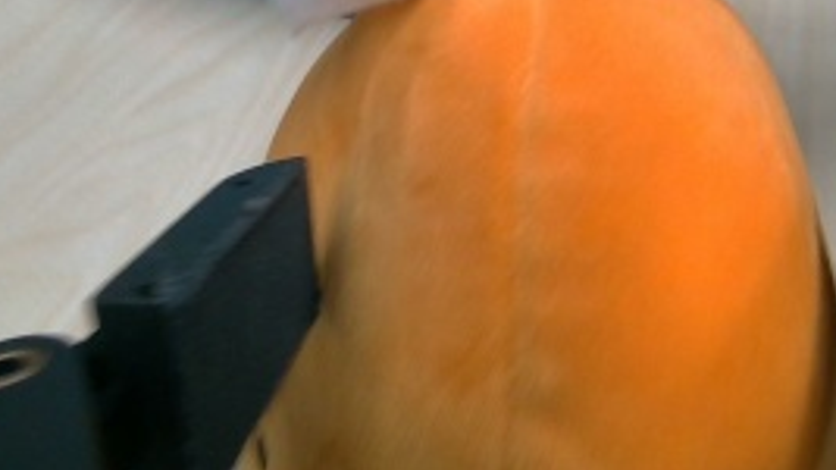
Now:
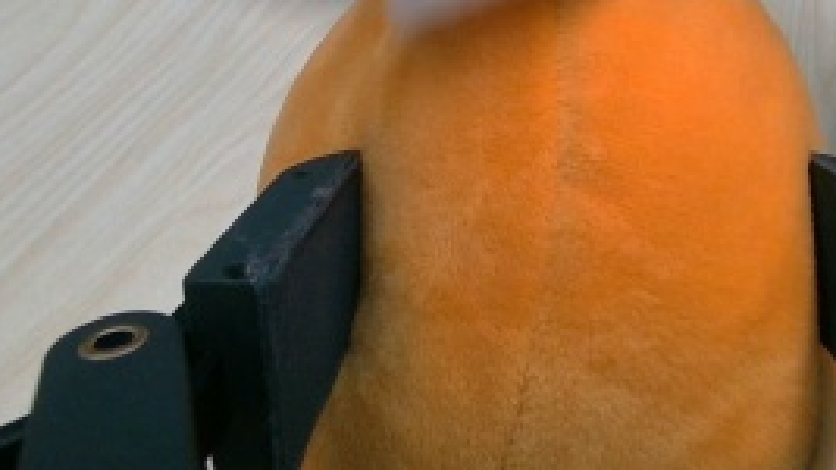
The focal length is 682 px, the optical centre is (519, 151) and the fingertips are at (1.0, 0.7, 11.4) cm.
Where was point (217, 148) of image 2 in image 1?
[61, 170]
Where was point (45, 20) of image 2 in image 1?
out of view
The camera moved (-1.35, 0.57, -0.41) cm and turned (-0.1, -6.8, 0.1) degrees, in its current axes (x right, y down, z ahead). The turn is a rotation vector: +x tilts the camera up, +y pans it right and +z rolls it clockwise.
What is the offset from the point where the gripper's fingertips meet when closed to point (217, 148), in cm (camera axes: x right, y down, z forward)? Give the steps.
Same point in image 1: (61, 170)
Lens distortion: small
Corrected for the turn = (61, 170) rotated by (0.1, 6.8, -0.1) degrees = (170, 168)
Shift in x = 170 - 217 = -47 px
Pixels from centre = 170 - 519 = -349 px
Depth = (focal length * move right - pixels from centre * move ahead) / shift = (682 * (-1.35) - (-349) * (-0.41)) / (-47) = (-920.7 - 143.09) / (-47) = -1063.79 / (-47) = 22.6 cm
Right of the camera = (x - centre x) * depth / focal length = (217 - 519) * 22.6 / 682 = -10.0 cm
Down from the camera = (y - centre y) * depth / focal length = (148 - 151) * 22.6 / 682 = -0.1 cm
From the fingertips = (right, down, depth) - fingertips = (-10.0, -0.1, 22.6) - (1.0, 0.7, 11.4) = (-11.0, -0.8, 11.2) cm
If I closed now, would that point be between the fingertips? no
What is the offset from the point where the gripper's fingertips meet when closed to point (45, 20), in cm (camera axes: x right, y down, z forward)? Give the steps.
Same point in image 1: out of view, so can't triangulate
Depth ≈ 27.6 cm
Right of the camera ≈ -19.4 cm
Down from the camera ≈ -5.3 cm
From the fingertips = (right, down, depth) - fingertips = (-19.4, -5.3, 27.6) - (1.0, 0.7, 11.4) = (-20.4, -6.0, 16.2) cm
If I closed now, would that point be between the fingertips? no
